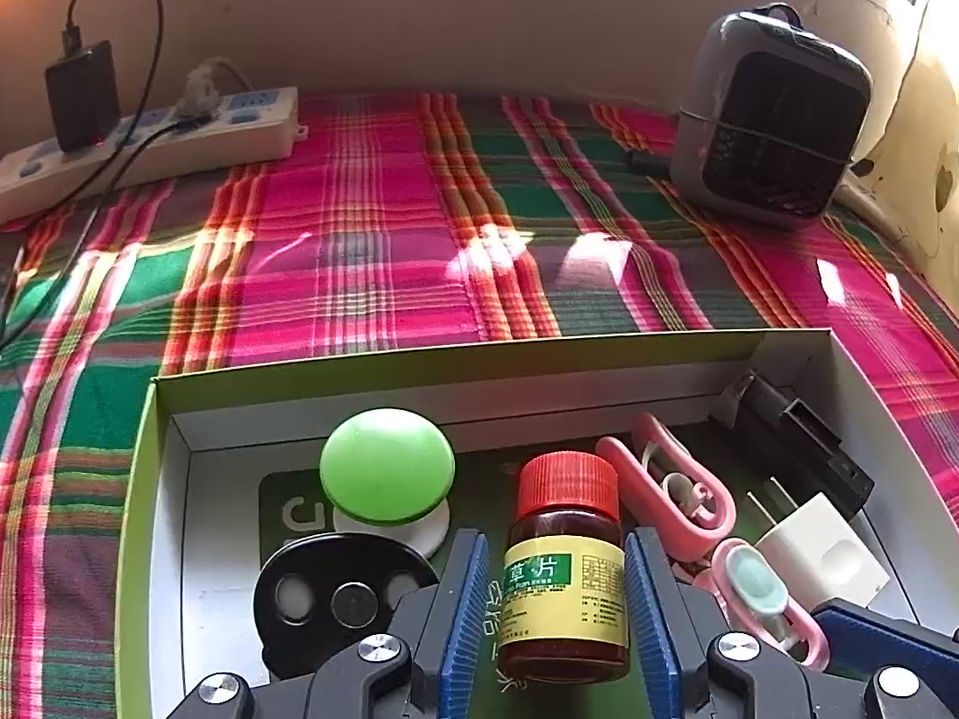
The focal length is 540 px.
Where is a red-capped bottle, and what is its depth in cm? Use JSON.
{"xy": [564, 598], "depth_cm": 9.4}
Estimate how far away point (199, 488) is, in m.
0.140
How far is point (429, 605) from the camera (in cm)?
9.2
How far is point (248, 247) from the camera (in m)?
0.218
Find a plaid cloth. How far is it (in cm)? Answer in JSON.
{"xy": [423, 219], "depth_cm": 25.7}
